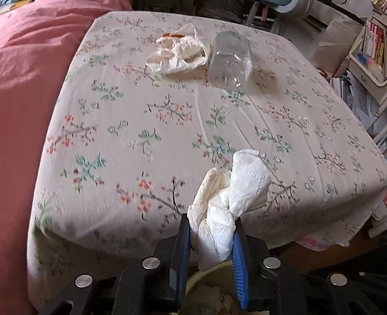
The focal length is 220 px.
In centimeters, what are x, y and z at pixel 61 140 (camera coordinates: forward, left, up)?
(19.1, 13.0, 1.7)

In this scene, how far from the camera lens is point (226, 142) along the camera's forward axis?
23.6cm

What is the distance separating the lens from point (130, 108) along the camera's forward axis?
0.240 meters

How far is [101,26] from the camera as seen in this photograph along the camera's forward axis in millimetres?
365

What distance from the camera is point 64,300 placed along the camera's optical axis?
0.176 feet

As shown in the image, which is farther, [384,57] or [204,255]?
[384,57]

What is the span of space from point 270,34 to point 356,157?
0.424m

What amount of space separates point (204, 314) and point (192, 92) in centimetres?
48.1

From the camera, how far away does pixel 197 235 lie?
0.344ft

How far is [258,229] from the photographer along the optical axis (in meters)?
0.221

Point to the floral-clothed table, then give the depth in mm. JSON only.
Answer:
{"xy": [137, 132], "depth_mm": 219}

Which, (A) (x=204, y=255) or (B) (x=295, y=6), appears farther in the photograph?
(B) (x=295, y=6)

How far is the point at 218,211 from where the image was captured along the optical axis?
10.5cm

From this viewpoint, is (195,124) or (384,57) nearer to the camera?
(195,124)

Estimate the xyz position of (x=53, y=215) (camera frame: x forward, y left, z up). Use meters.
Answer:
(0.150, 0.114, -0.046)

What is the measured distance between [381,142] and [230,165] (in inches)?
32.72

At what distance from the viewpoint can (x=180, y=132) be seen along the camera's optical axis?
232 millimetres

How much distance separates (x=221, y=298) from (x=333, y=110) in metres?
0.489
